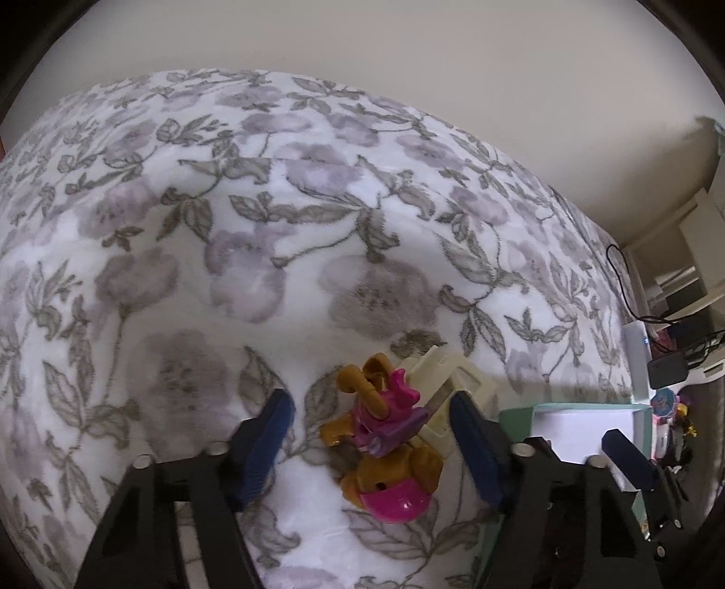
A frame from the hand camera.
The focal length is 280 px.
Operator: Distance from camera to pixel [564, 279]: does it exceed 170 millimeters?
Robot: yep
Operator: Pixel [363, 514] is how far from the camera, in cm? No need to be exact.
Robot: Approximately 12 centimeters.
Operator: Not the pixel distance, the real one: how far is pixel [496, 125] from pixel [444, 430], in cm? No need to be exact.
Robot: 39 centimeters
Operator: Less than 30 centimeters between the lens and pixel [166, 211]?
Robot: yep
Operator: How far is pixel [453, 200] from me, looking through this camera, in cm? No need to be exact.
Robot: That's 22 centimeters.
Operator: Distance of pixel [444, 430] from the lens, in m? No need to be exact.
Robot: Maybe 0.12 meters.
